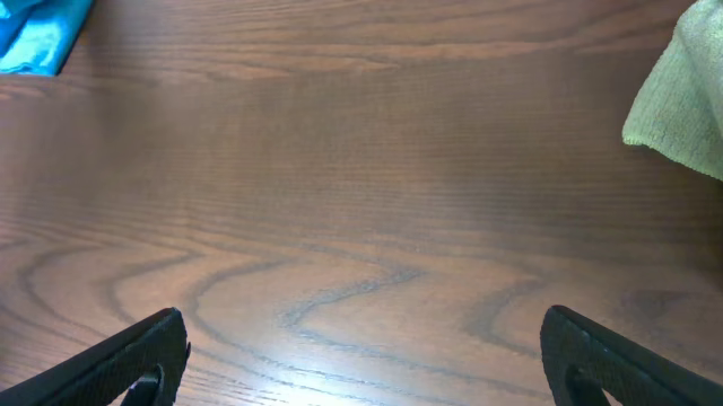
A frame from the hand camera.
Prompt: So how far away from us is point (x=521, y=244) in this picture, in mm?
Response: 256

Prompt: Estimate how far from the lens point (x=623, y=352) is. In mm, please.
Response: 68

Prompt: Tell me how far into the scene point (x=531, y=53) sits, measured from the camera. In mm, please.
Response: 294

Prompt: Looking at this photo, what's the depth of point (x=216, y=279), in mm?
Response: 312

